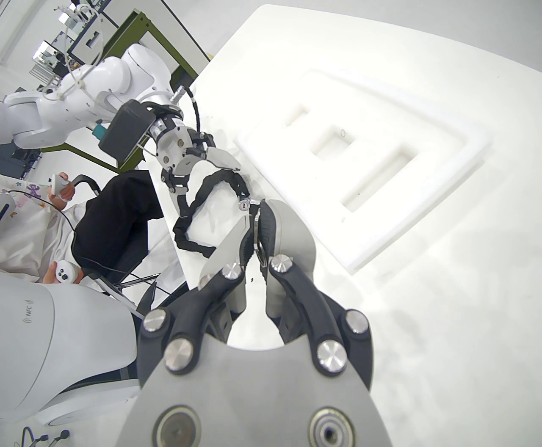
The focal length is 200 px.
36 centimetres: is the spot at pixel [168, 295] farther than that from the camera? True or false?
True.

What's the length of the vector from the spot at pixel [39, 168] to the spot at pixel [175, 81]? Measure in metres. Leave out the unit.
5.627

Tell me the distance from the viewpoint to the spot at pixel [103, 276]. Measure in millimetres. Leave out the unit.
732

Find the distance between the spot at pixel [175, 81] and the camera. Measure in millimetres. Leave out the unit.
1174

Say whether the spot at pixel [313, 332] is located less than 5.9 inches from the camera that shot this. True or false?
True.

